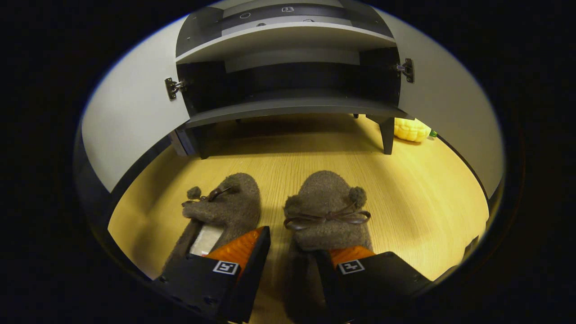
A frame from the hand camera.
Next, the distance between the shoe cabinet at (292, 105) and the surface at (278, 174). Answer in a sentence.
A straight line from the shoe cabinet at (292, 105) to the surface at (278, 174) would be 5.7 inches long.
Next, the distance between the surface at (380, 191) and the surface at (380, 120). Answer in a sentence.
A straight line from the surface at (380, 191) to the surface at (380, 120) would be 6.6 inches long.
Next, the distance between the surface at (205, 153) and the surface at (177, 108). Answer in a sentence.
A straight line from the surface at (205, 153) to the surface at (177, 108) would be 6.5 inches long.
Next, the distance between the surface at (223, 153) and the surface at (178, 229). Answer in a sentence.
A straight line from the surface at (223, 153) to the surface at (178, 229) would be 9.7 inches long.
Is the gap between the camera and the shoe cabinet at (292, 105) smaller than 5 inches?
no
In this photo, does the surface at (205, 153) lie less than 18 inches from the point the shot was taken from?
yes
